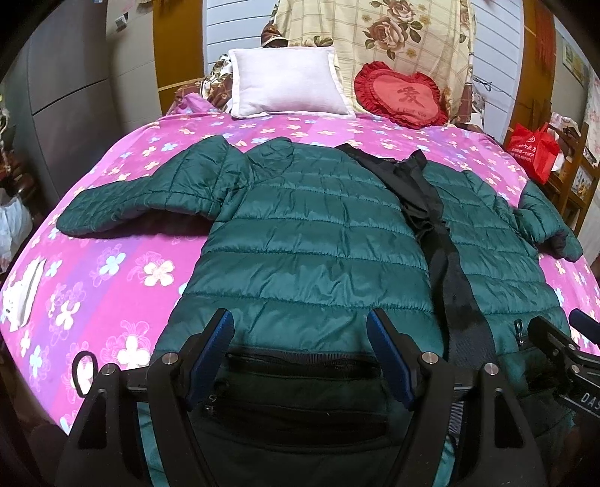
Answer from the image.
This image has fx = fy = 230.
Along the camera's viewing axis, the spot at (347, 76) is 30.3 in out.
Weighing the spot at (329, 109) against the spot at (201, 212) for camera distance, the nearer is the spot at (201, 212).
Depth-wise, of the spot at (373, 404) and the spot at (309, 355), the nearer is the spot at (373, 404).
